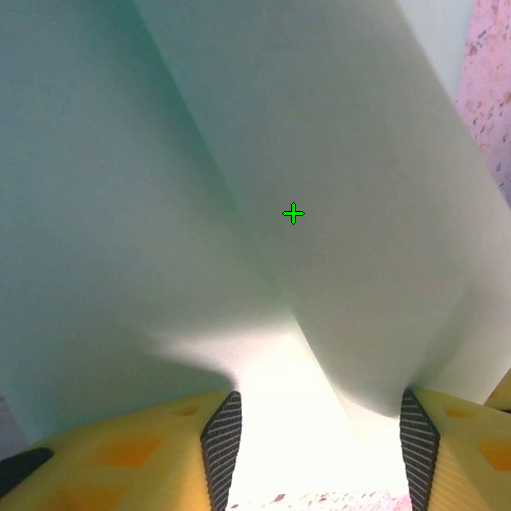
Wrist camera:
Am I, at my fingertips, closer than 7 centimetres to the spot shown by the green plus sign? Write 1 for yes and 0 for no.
1
